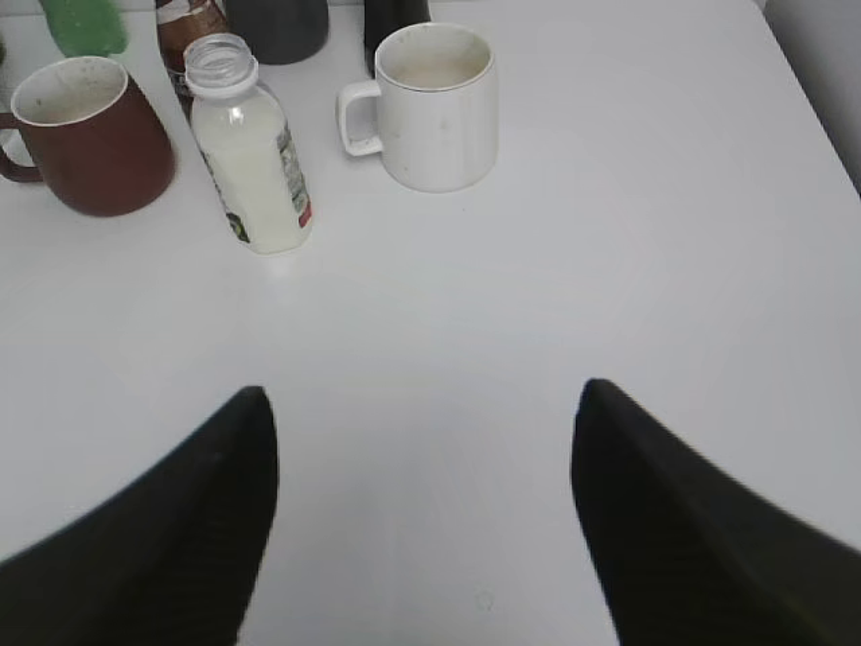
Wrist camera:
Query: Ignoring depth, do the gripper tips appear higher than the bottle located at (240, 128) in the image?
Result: no
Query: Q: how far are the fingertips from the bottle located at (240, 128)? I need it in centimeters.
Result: about 29.8 cm
